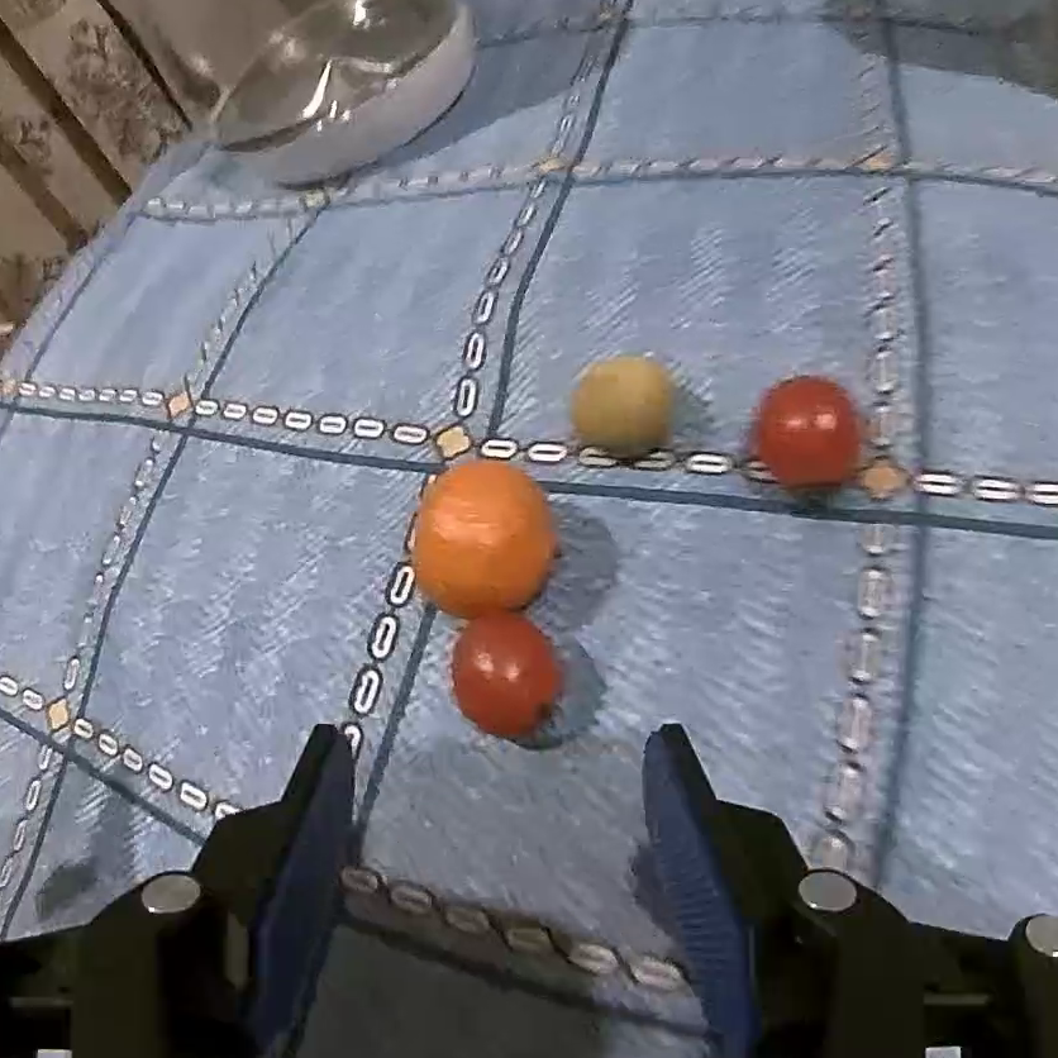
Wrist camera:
[INFO] the yellow-green fruit real width: 2.8 centimeters
[INFO] lens-to-counter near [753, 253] distance: 22.6 centimeters
[INFO] sensor-to-orange distance: 18.4 centimeters
[INFO] the yellow-green fruit distance from viewpoint: 20.1 centimeters
